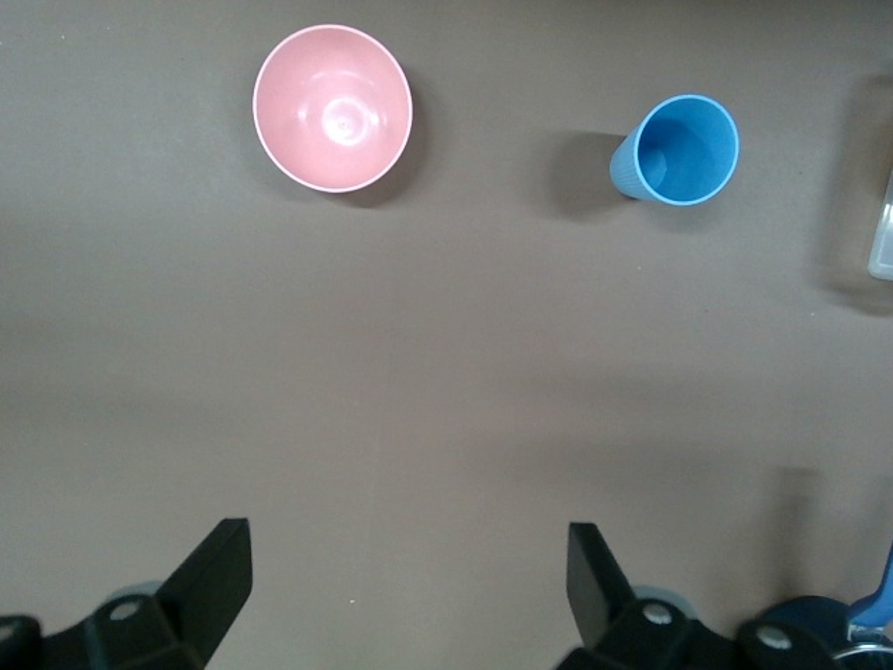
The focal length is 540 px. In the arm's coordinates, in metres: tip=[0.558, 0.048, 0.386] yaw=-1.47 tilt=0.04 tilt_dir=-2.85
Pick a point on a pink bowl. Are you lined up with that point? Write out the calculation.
Pink bowl: at (332, 101)
Going straight down, the gripper lands at: (432, 339)
Gap right in the image ≈ -0.089 m
Gap up in the image ≈ 0.227 m
Image right, in the arm's axes = (cos(yaw), sin(yaw)) = (cos(-1.47), sin(-1.47)) = (0.101, -0.995)
Image up, in the arm's axes = (-sin(yaw), cos(yaw)) = (0.995, 0.101)
Move = gap right * image right + gap up * image up = -0.089 * (0.101, -0.995) + 0.227 * (0.995, 0.101) = (0.217, 0.111) m
Goal = tip + move = (0.558, 0.048) + (0.217, 0.111) = (0.775, 0.159) m
Distance to move = sqrt(0.217^2 + 0.111^2) = 0.244 m
Lined up (within 0.02 m)? 0.244 >= 0.02, so no
